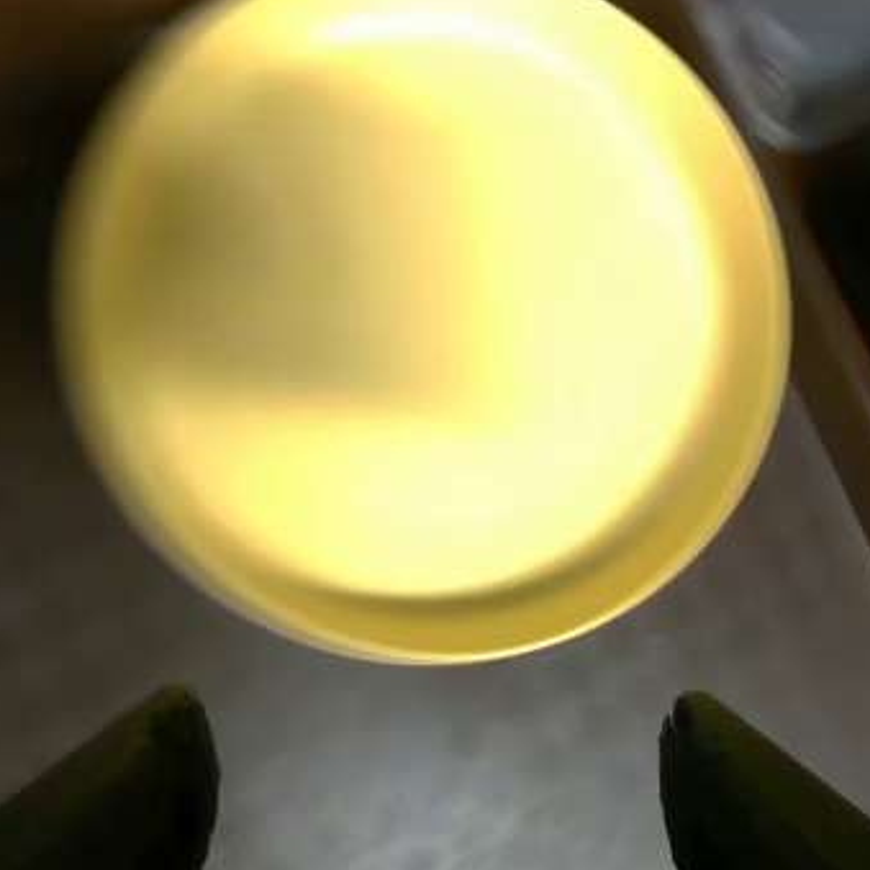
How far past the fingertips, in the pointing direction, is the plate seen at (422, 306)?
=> 6.0 inches
